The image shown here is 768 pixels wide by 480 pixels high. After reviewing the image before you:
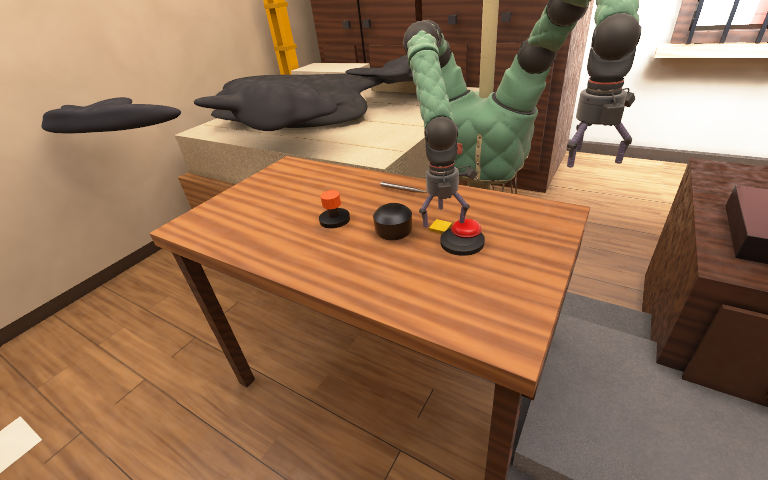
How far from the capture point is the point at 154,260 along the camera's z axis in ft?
8.458

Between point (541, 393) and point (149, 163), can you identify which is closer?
point (541, 393)

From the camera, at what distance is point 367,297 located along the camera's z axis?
887mm

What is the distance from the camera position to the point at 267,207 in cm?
129.8

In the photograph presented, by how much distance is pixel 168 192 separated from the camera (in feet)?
8.656

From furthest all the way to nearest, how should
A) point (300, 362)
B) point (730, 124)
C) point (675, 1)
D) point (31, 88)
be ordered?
point (730, 124) → point (675, 1) → point (31, 88) → point (300, 362)

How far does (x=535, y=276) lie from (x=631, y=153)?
288.3 cm

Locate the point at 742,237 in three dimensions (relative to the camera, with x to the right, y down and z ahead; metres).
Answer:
(1.022, -0.007, 1.090)

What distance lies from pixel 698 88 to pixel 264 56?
127.16 inches

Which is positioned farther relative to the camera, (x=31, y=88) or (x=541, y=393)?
(x=31, y=88)

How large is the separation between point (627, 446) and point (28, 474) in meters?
2.101

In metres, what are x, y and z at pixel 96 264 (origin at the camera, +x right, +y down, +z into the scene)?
(-1.769, 0.151, 2.354)

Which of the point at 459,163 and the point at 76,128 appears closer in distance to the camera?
the point at 459,163

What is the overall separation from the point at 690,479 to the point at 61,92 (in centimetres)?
304.6

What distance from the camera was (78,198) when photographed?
7.202ft

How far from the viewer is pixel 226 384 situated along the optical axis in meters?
1.708

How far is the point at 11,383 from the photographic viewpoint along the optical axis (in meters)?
1.832

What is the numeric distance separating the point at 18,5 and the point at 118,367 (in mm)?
1785

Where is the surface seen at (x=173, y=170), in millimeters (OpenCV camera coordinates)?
(-1449, -478, 2633)

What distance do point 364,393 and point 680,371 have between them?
3.697ft

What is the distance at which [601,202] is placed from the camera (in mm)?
2626

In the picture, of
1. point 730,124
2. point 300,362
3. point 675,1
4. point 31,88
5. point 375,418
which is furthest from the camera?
point 730,124

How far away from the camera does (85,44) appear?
2.063m
